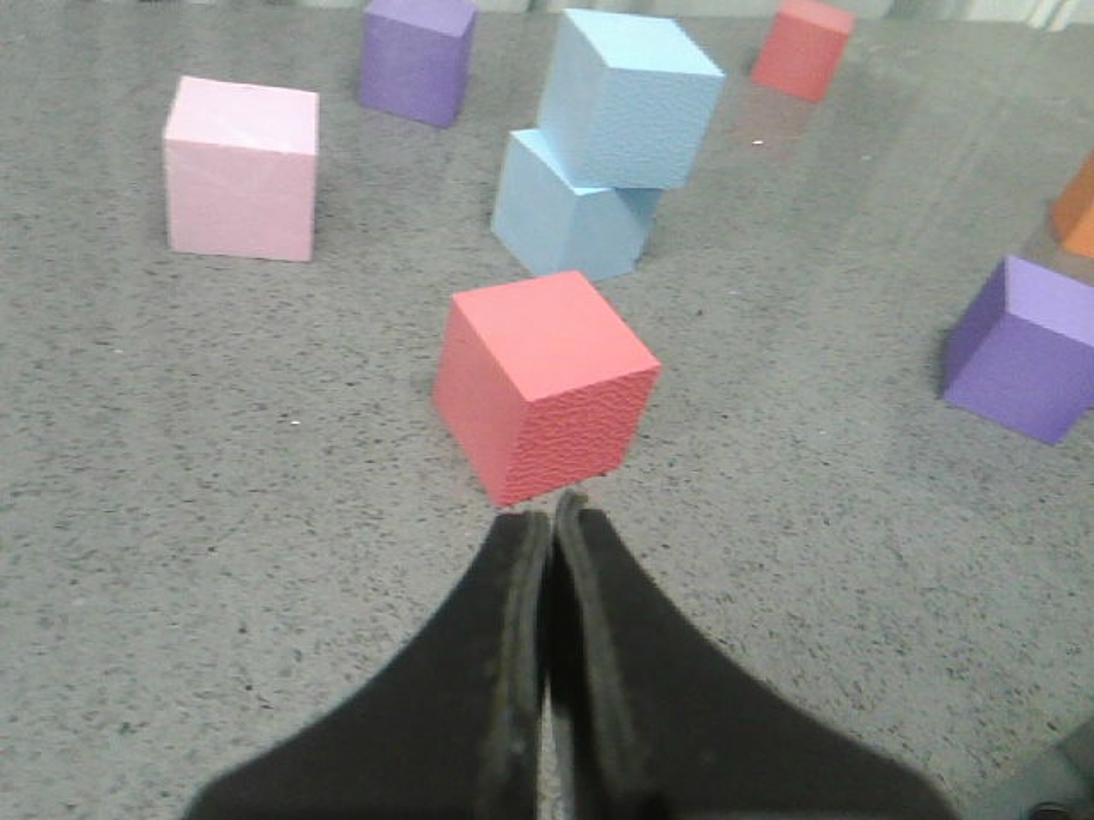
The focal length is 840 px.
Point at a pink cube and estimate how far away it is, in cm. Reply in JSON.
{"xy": [544, 376], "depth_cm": 29.9}
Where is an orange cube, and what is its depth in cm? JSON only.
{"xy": [807, 38], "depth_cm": 69.0}
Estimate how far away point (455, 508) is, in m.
0.322
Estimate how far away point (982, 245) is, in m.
0.585
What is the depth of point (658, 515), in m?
0.341
